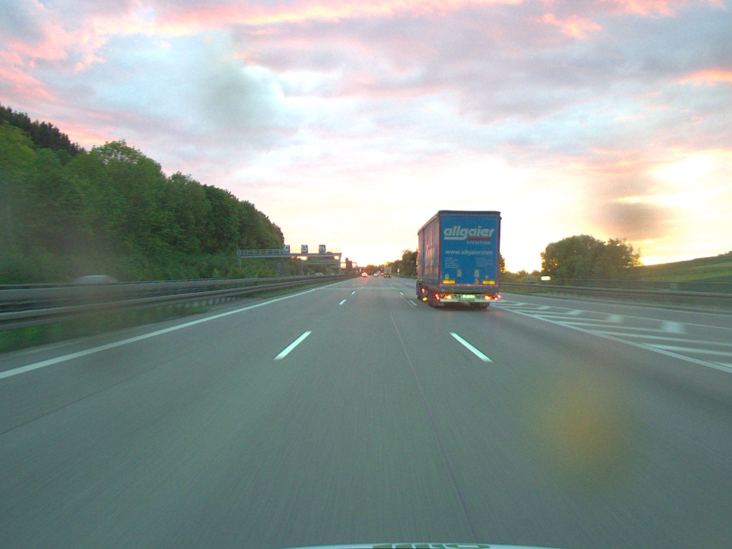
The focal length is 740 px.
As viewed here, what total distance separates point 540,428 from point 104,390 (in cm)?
554

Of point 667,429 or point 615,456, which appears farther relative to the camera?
point 667,429

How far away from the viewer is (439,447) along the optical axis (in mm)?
6511

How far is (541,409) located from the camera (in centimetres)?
831

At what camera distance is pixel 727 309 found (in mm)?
29998

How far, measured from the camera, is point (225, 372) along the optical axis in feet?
37.0

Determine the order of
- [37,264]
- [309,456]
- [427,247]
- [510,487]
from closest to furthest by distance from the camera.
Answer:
[510,487]
[309,456]
[427,247]
[37,264]

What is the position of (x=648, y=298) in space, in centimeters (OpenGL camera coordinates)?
(1473, -120, -3798)

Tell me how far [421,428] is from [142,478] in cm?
276

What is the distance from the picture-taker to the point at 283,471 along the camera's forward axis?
228 inches

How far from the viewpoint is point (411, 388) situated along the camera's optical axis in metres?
9.84

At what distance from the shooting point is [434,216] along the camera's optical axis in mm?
33799

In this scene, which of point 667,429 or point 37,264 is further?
point 37,264

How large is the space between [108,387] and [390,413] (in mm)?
4086

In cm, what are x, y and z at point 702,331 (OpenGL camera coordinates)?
(872, -141, -1888)

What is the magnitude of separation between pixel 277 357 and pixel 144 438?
21.0 ft

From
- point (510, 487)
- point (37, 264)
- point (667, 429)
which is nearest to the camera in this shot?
point (510, 487)

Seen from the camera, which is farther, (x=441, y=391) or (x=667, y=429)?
(x=441, y=391)

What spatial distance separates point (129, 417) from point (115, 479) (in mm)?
2407

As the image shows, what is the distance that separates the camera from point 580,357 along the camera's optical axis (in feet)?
43.8

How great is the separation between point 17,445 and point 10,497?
1638 mm

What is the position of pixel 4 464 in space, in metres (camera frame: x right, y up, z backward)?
(-2.88, -1.44, -6.01)

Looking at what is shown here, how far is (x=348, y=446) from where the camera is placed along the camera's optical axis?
6487 millimetres
